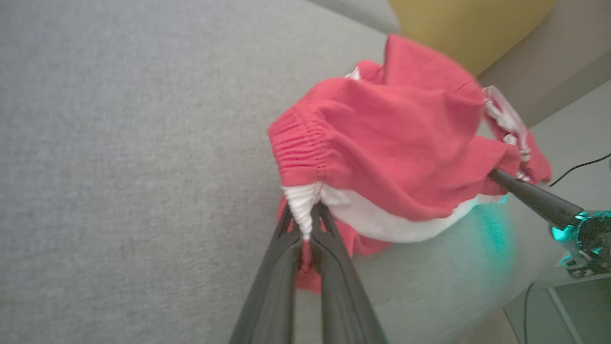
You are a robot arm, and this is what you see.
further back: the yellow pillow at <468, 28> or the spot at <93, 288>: The yellow pillow at <468, 28>
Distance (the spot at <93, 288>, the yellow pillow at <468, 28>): 900 mm
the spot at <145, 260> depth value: 112 mm
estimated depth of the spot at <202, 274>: 121 mm
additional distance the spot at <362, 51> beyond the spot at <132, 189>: 194 mm
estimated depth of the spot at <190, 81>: 163 mm
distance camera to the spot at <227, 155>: 152 mm
